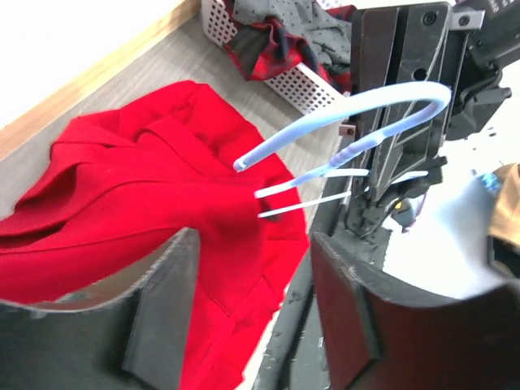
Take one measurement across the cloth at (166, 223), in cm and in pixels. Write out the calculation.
Actual size ≈ 31.7 cm
Edges: (49, 164), (286, 283)
Size in pixels = √((286 - 49)² + (283 - 164)²) = 265 px
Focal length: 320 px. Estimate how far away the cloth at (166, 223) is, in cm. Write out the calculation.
Distance from the camera = focal length · actual size / size in pixels = 320 · 31.7 / 265 = 38.3 cm
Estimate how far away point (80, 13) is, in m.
0.463
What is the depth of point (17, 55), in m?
0.401
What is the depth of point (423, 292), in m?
0.077
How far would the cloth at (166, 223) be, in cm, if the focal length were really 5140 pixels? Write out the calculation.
Distance from the camera = focal length · actual size / size in pixels = 5140 · 31.7 / 265 = 614.9 cm
